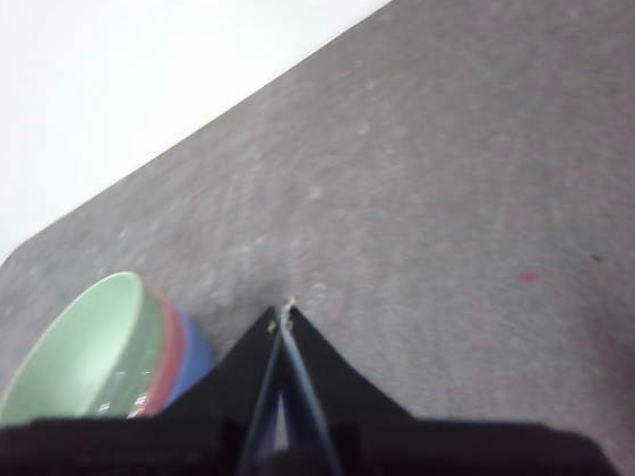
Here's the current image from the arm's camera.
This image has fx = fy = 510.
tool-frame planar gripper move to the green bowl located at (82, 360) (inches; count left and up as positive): (6.6, -7.6)
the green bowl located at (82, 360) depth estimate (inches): 16.9
